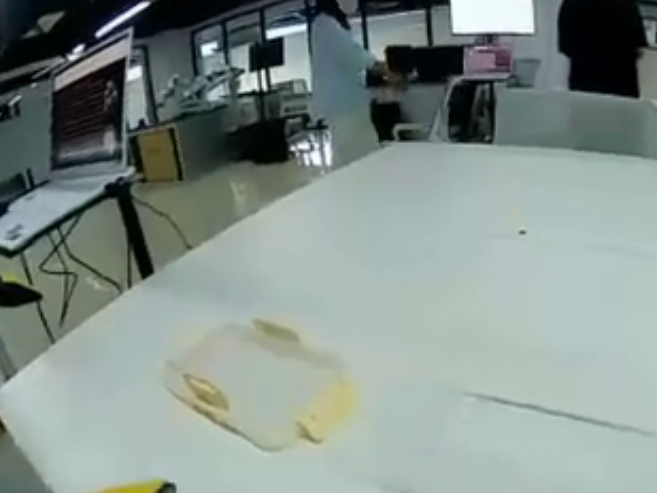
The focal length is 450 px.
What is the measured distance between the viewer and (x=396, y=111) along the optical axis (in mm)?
4429

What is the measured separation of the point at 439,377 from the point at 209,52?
6500 millimetres

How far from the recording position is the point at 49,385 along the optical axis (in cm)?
44.1

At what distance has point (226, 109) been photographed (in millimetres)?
5259

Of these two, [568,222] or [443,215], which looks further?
[443,215]

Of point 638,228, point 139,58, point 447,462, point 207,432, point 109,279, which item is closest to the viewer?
point 447,462

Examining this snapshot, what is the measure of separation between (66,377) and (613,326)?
603 mm

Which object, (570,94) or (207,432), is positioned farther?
(570,94)

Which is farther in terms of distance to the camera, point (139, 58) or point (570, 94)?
point (139, 58)

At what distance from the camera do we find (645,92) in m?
1.98

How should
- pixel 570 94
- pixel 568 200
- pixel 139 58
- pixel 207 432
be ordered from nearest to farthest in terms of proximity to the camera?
pixel 207 432 < pixel 568 200 < pixel 570 94 < pixel 139 58

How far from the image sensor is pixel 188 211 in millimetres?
3819

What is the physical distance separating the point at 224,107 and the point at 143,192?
139.1cm

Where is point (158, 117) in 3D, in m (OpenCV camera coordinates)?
(-2.324, -1.700, 5.513)

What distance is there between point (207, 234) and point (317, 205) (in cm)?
247.6

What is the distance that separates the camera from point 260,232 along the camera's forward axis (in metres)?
0.76

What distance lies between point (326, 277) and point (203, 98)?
542.3 centimetres

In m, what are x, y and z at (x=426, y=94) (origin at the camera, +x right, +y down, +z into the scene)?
(0.933, -1.550, 4.263)

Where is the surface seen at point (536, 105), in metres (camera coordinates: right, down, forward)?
(0.547, -0.397, 1.078)

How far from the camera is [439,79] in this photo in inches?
177.67

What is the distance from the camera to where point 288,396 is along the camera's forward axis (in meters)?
0.36

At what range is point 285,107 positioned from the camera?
209.90 inches

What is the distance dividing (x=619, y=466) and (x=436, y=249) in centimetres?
39.2
